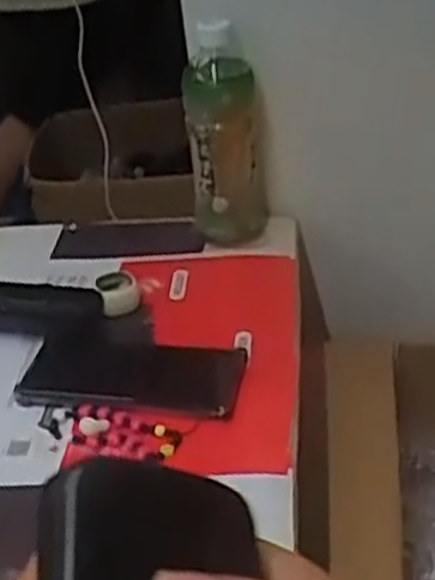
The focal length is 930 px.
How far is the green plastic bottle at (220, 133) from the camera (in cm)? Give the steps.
Opposite edges: (211, 22), (235, 246)
Actual span ≈ 20.2 cm
Span in the image = √((235 - 211)² + (246 - 22)²) = 225 px
Depth = focal length × actual span / span in the image = 930 × 20.2 / 225 = 83.5 cm
